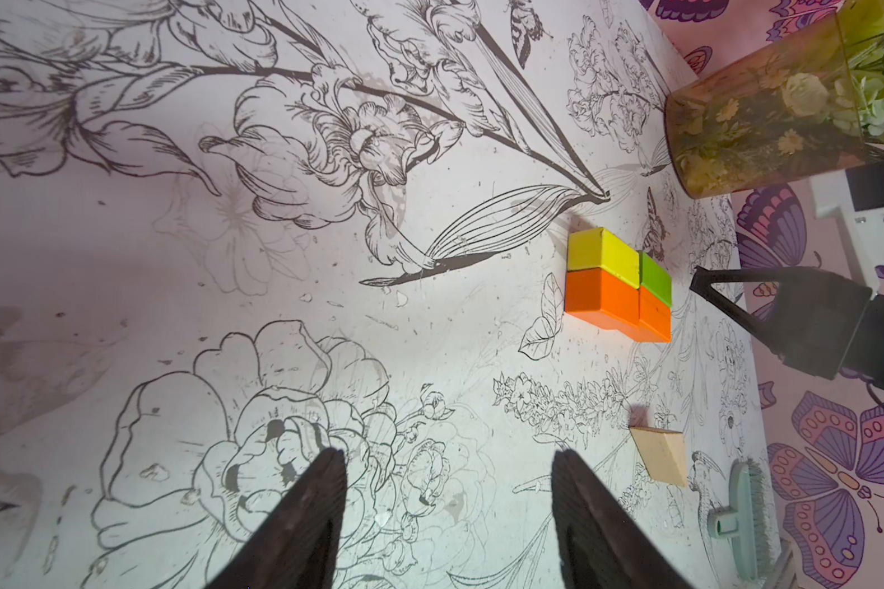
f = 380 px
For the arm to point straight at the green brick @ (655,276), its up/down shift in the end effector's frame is 76 mm down.
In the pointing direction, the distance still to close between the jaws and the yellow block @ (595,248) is 191 mm.
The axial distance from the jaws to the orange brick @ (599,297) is 164 mm.
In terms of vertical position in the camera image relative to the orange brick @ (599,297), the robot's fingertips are further down.
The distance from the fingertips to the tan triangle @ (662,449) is 295 mm.
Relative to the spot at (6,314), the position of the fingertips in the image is lower.
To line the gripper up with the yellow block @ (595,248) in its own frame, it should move 106 mm right and 33 mm down.
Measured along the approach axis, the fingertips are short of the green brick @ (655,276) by 227 mm.
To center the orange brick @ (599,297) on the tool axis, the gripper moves 104 mm right and 56 mm down.
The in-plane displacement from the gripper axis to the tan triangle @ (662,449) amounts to 174 mm right and 186 mm down.
